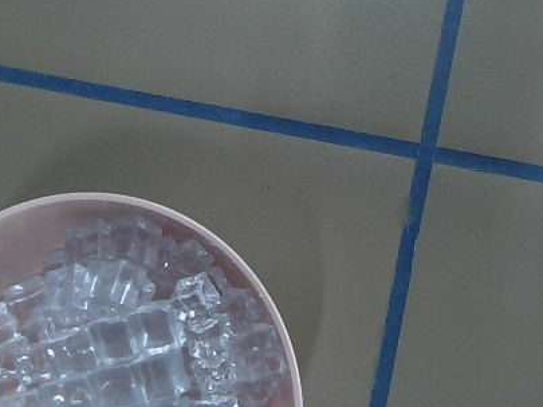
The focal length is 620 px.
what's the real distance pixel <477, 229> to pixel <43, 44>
29.5 centimetres
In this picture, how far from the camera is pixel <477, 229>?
36.6 centimetres
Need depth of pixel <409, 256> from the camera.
37.0 centimetres
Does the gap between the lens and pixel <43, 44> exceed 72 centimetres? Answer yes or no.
No
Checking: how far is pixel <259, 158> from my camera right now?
38.2 centimetres
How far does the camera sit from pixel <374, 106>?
37.5 centimetres
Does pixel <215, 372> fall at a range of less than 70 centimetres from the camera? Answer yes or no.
Yes
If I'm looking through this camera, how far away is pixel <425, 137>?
37.1 centimetres
